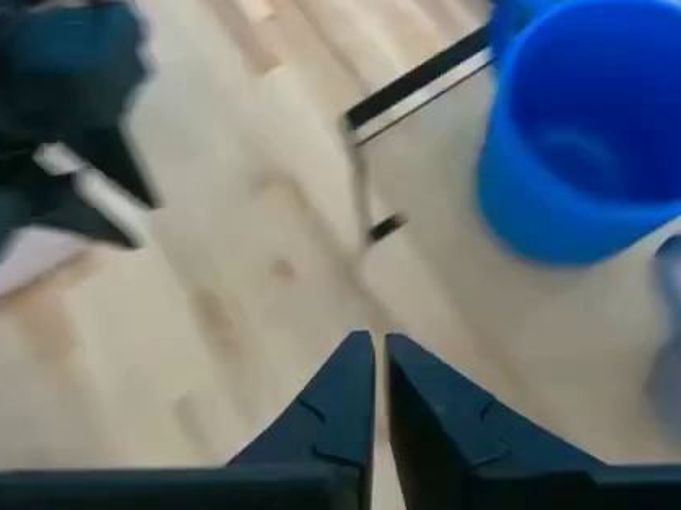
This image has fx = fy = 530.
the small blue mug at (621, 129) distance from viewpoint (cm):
24
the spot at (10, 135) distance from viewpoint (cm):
26
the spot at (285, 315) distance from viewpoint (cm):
42
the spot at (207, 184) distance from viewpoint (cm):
45
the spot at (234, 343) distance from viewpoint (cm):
41
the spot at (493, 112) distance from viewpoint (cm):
19
